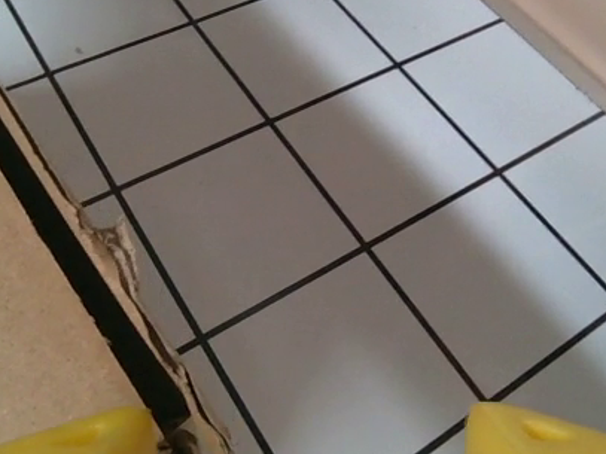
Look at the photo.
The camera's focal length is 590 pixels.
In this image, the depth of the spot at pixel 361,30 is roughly 40.5 cm.
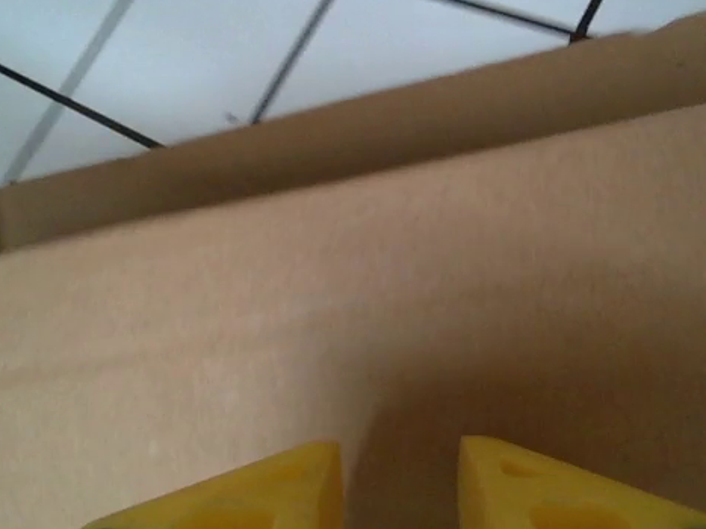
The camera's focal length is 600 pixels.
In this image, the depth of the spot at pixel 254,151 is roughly 22.6 cm.
